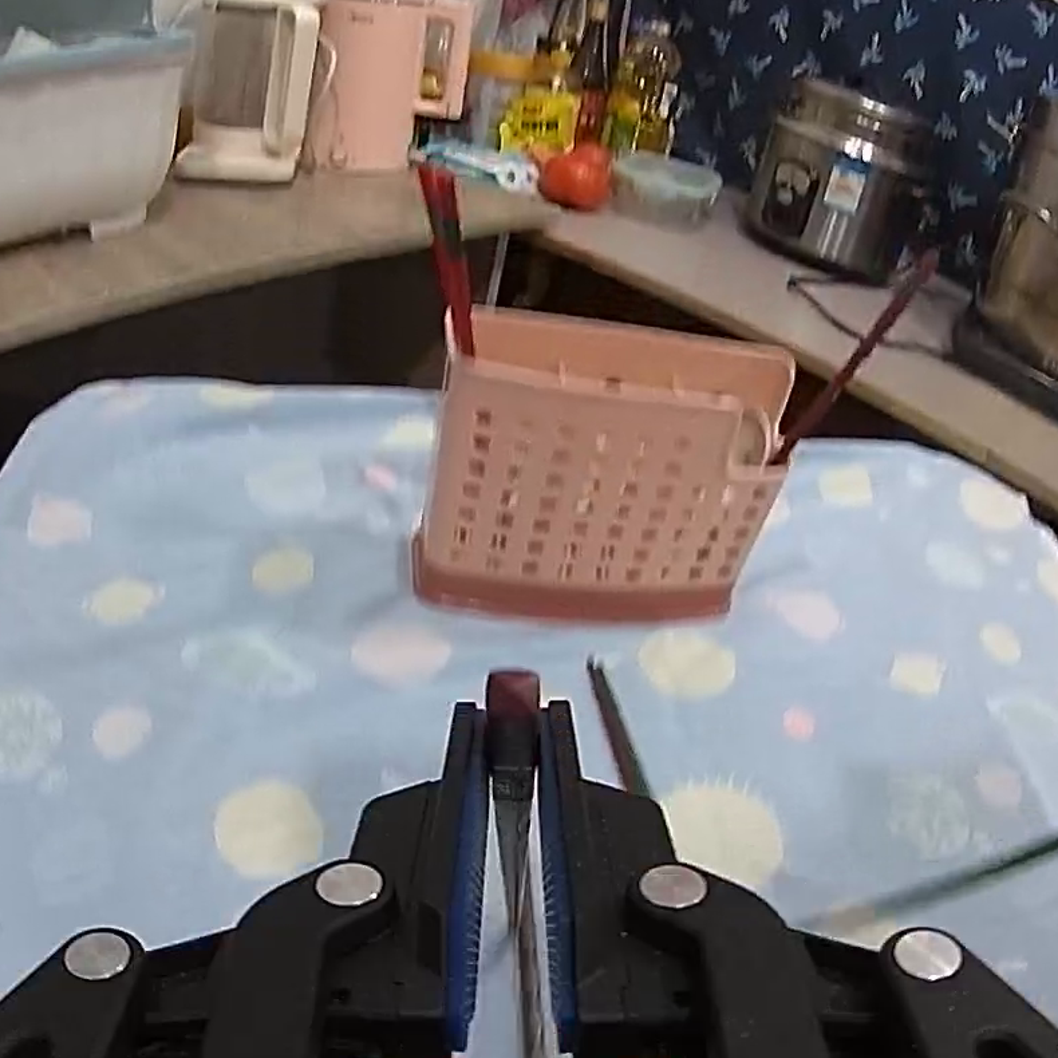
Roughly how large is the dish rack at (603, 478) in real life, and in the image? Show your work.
Actual size ≈ 15.9 cm
Opposite edges: (582, 620), (628, 326)
Size in the image = √((628 - 582)² + (620 - 326)²) = 298 px
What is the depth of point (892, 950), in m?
0.066
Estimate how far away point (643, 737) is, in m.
0.391
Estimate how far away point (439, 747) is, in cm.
36.5
